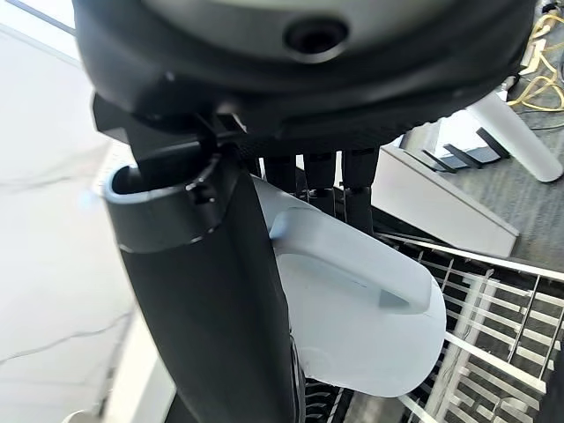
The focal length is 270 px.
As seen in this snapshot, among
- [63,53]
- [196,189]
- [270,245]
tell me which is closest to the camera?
[196,189]

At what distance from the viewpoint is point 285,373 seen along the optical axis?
76 millimetres

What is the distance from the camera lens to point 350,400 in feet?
1.607

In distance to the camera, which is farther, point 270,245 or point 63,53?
point 63,53

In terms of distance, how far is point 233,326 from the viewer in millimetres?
63

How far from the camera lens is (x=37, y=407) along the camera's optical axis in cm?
67.6

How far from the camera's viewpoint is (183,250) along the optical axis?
5.4 cm

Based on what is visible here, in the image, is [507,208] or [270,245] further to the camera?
[507,208]

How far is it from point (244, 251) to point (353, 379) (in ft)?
0.303

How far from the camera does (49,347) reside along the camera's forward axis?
673 millimetres

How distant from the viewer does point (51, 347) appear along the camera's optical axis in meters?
0.675

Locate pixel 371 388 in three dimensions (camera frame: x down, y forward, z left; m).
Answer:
(0.074, 0.119, -0.040)

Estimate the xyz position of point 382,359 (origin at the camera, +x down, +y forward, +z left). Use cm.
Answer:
(5.8, 11.3, -4.2)

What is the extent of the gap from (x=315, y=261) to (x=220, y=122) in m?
0.054

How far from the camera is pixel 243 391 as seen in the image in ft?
0.230

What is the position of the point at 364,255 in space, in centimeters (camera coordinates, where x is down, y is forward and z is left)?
(1.1, 8.9, -2.7)

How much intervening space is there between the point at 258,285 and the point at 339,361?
7.1cm

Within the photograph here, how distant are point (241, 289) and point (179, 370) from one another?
0.027 metres

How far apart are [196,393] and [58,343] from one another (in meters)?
0.871

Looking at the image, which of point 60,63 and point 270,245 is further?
point 60,63

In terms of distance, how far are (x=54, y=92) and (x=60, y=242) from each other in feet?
1.183

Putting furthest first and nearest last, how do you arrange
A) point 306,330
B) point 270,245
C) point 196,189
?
point 306,330, point 270,245, point 196,189

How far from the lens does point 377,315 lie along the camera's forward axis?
0.103m
